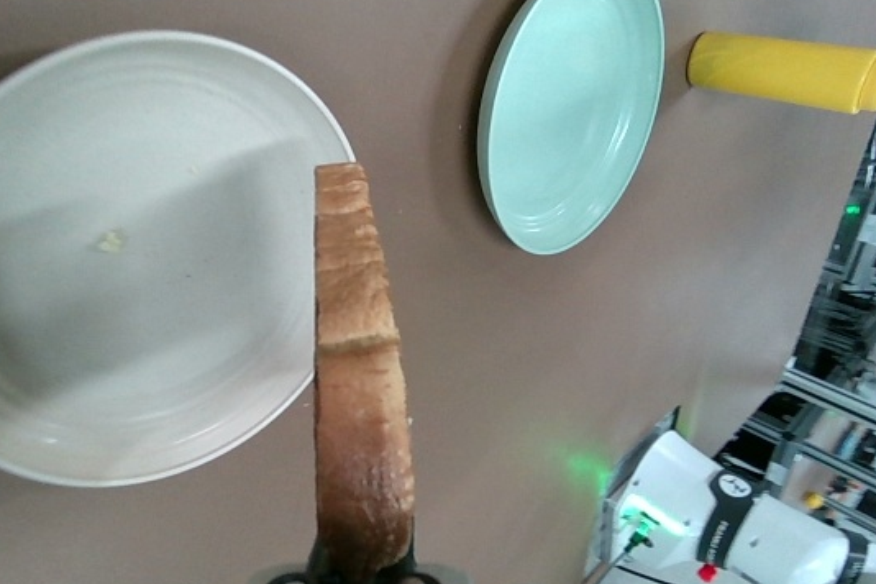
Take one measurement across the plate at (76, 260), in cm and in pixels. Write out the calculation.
True span ≈ 19.2 cm
Edges: (65, 485), (154, 31)
Apparent span = √((154 − 65)² + (485 − 31)²) = 463 px
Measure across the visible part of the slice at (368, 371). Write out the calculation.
True span ≈ 1.6 cm
Edges: (316, 373), (400, 370)
Apparent span = √((400 − 316)² + (373 − 370)²) = 84 px
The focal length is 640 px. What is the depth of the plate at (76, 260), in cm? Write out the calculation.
Distance = focal length × true span / apparent span = 640 × 19.2 / 463 = 26.5 cm
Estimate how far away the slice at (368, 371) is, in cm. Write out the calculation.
Distance = focal length × true span / apparent span = 640 × 1.6 / 84 = 12.2 cm
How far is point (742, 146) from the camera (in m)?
0.729
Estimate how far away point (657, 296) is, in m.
0.718
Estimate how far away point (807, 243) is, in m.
1.128
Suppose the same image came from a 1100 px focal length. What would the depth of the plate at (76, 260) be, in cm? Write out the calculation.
Distance = focal length × true span / apparent span = 1100 × 19.2 / 463 = 45.6 cm
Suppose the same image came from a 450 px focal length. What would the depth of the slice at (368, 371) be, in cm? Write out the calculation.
Distance = focal length × true span / apparent span = 450 × 1.6 / 84 = 8.6 cm
